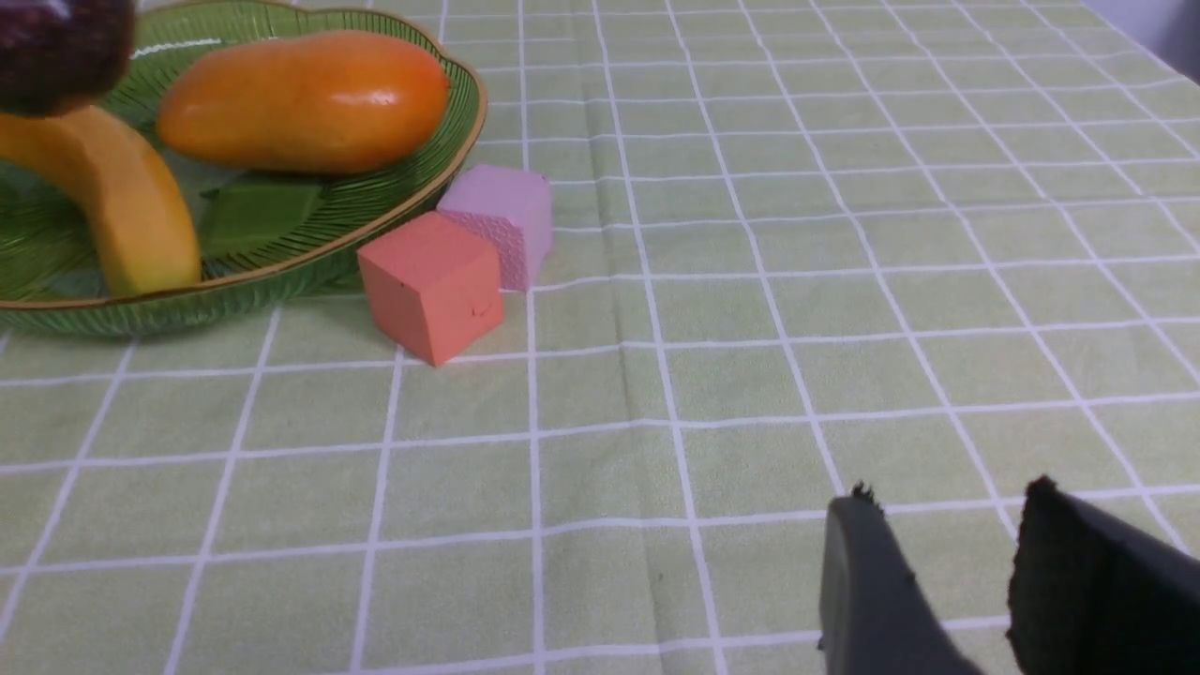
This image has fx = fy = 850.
To grasp the orange cube at (x=427, y=265), the gripper must open about 56 millimeters.
The pink cube at (x=498, y=198) appears at a camera distance of 347 millimeters.
The z-distance from the camera to the orange cube at (x=427, y=265) is 313 millimeters.
Between the orange cube at (x=427, y=265) and the green checked cloth at (x=868, y=292), the distance is 189 millimeters.
